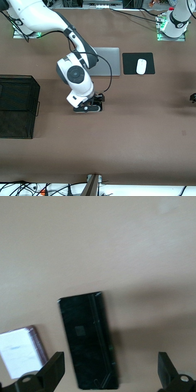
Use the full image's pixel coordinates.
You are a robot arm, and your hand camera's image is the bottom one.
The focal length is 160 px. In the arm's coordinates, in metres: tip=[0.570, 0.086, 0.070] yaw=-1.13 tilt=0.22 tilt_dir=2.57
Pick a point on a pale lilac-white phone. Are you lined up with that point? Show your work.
Pale lilac-white phone: pixel (18, 353)
Spot straight below the gripper: (124, 326)
Gap right in the picture ≈ -0.180 m
Gap up in the picture ≈ -0.053 m
Picture right, in the arm's axes = (cos(yaw), sin(yaw)) = (cos(-1.13), sin(-1.13)) = (0.427, -0.904)
Picture up, in the arm's axes = (-sin(yaw), cos(yaw)) = (0.904, 0.427)
Move = gap right × picture right + gap up × picture up = -0.180 × (0.427, -0.904) + (-0.053) × (0.904, 0.427) = (-0.125, 0.140) m
Goal = tip + move = (0.570, 0.086) + (-0.125, 0.140) = (0.445, 0.226) m
Length of the move = √((-0.125)² + 0.140²) = 0.188 m
Lined up (within 0.02 m)? 0.188 ≥ 0.02, so no
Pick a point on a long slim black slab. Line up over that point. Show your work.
Long slim black slab: pixel (88, 339)
Spot straight below the gripper: (124, 326)
Gap right in the picture ≈ -0.054 m
Gap up in the picture ≈ -0.020 m
Picture right, in the arm's axes = (cos(yaw), sin(yaw)) = (cos(-1.13), sin(-1.13)) = (0.427, -0.904)
Picture up, in the arm's axes = (-sin(yaw), cos(yaw)) = (0.904, 0.427)
Move = gap right × picture right + gap up × picture up = -0.054 × (0.427, -0.904) + (-0.020) × (0.904, 0.427) = (-0.041, 0.040) m
Goal = tip + move = (0.570, 0.086) + (-0.041, 0.040) = (0.529, 0.126) m
Length of the move = √((-0.041)² + 0.040²) = 0.057 m
Lined up before the move (within 0.02 m)? 0.057 ≥ 0.02, so no
